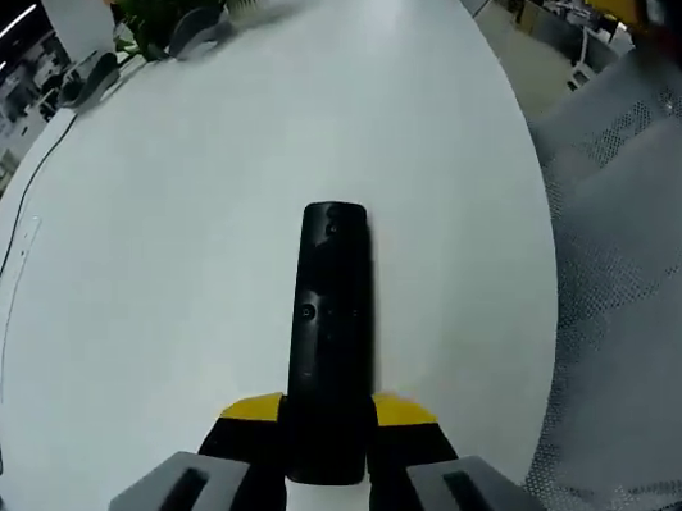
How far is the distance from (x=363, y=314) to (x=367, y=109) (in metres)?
0.18

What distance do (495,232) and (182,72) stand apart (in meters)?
0.45

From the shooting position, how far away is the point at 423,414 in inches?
3.20

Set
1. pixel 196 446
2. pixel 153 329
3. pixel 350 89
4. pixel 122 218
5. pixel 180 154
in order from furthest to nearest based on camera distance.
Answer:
pixel 350 89 → pixel 180 154 → pixel 122 218 → pixel 153 329 → pixel 196 446

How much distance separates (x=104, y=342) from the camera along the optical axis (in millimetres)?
140

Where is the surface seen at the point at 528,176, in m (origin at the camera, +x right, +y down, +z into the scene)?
(0.162, -0.069, 0.185)

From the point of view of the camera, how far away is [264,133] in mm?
209

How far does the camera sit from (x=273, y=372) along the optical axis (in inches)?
5.40

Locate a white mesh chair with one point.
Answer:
(636, 304)

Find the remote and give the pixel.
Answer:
(332,329)

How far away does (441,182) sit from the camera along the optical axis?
18.3cm

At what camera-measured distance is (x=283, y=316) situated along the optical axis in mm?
149

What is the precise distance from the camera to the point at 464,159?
193mm

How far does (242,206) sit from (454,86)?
255mm

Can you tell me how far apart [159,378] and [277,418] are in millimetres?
110

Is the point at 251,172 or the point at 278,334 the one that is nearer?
the point at 278,334

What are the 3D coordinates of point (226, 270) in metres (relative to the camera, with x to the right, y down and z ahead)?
(-0.073, 0.010, 0.161)

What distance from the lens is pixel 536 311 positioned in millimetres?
142

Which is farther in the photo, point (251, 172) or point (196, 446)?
point (251, 172)
